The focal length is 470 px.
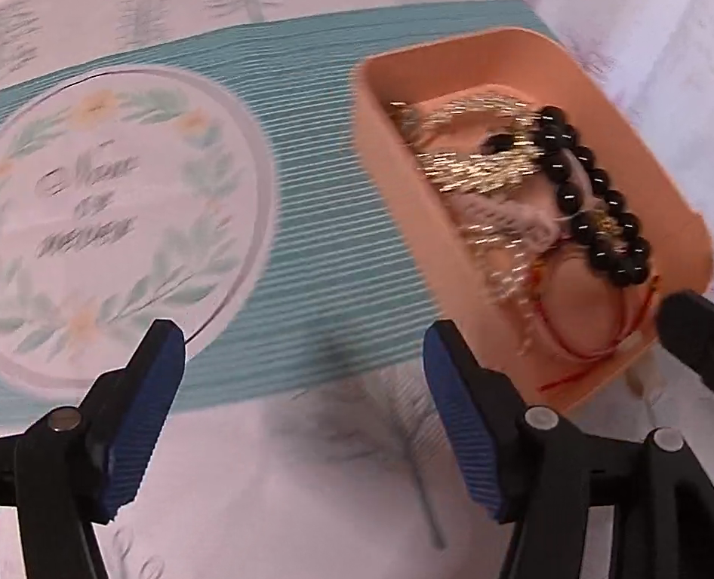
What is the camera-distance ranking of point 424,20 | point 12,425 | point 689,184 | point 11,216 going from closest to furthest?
point 12,425
point 11,216
point 424,20
point 689,184

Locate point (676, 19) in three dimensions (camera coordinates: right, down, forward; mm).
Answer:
(289, -210, 279)

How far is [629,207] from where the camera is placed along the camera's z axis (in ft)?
0.739

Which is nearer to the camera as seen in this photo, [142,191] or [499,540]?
[499,540]

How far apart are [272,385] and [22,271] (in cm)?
14.1

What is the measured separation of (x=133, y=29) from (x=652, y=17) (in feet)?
1.524

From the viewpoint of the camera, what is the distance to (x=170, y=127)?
9.07 inches

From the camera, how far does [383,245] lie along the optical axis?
21.8 cm

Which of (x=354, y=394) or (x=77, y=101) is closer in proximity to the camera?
(x=354, y=394)

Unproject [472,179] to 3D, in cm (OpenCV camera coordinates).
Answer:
(5.3, -4.8, 20.0)

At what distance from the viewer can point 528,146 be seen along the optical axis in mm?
201

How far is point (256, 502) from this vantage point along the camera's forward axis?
0.173m

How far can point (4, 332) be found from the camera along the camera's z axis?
18.1 centimetres

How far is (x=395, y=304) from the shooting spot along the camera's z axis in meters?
0.208

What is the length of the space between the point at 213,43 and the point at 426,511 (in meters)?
0.289

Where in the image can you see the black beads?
(598, 188)

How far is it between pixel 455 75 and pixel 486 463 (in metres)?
0.220

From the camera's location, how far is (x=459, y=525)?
0.580ft
